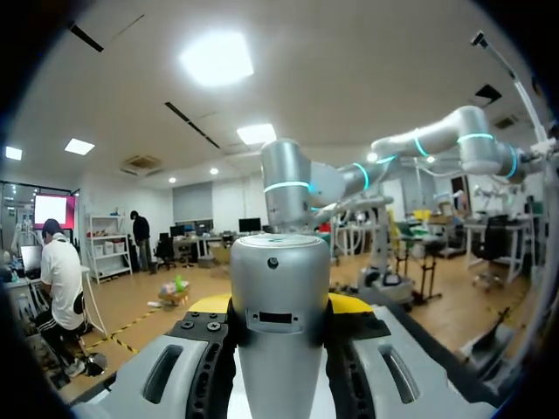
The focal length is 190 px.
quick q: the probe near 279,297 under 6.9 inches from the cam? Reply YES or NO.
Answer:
YES.
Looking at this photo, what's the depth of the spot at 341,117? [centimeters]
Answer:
Approximately 259.8 centimeters.
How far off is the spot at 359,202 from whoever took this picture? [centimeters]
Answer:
It's 174.0 centimeters away.
